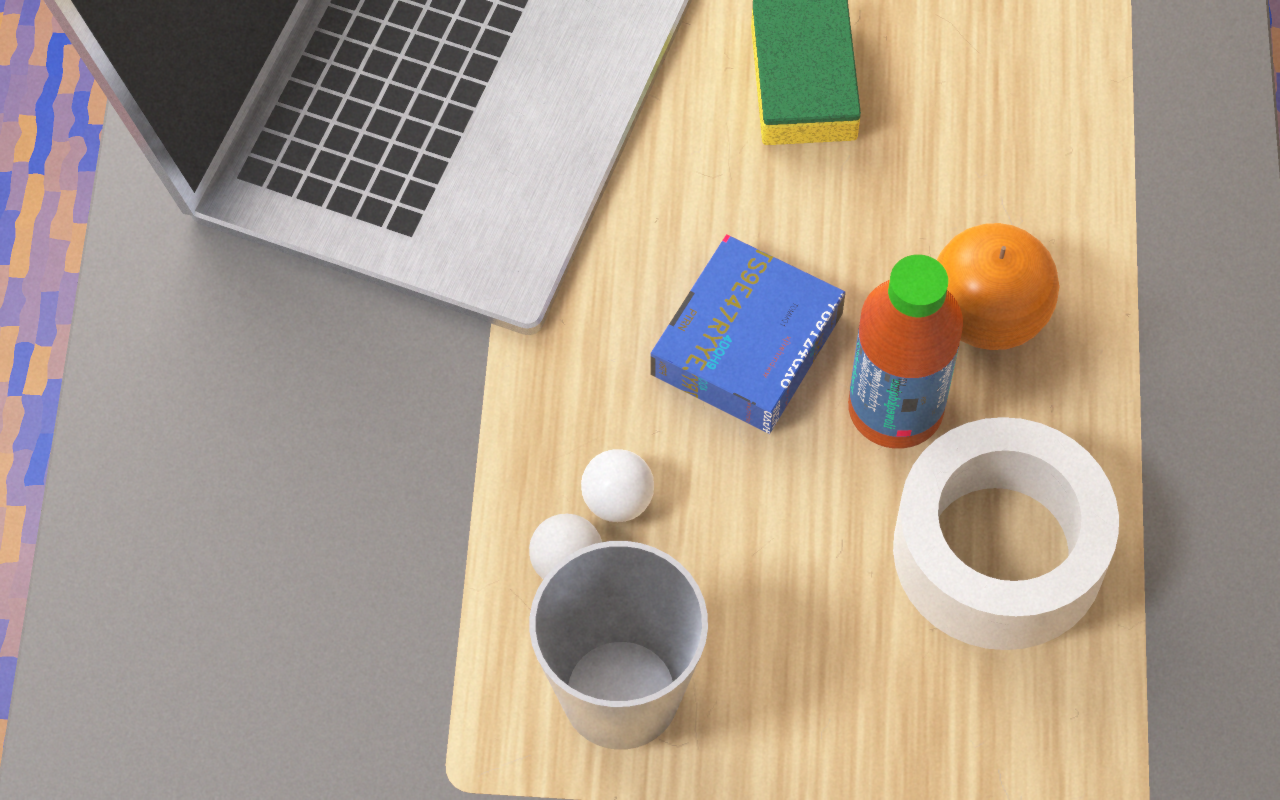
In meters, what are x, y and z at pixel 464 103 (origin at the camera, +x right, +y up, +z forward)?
(-0.104, 0.175, 1.557)

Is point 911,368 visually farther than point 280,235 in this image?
No

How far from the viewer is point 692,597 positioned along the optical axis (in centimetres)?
132.6

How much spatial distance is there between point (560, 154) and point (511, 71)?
6.6cm

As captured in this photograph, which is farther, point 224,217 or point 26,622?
point 224,217

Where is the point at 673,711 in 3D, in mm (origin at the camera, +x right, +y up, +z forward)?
(17, -161, 1362)

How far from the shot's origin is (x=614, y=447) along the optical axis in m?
1.469

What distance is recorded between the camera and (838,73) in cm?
154.6

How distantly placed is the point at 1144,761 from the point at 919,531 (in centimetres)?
16.9

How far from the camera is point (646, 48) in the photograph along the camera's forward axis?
157.5 centimetres

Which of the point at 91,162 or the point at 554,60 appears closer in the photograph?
the point at 554,60

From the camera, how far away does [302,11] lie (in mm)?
1588

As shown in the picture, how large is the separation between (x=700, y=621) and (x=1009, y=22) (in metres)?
0.481

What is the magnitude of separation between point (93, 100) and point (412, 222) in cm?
99.1

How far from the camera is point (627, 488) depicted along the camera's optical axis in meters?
1.417

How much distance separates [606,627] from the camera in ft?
4.584

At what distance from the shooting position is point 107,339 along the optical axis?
150.1 centimetres
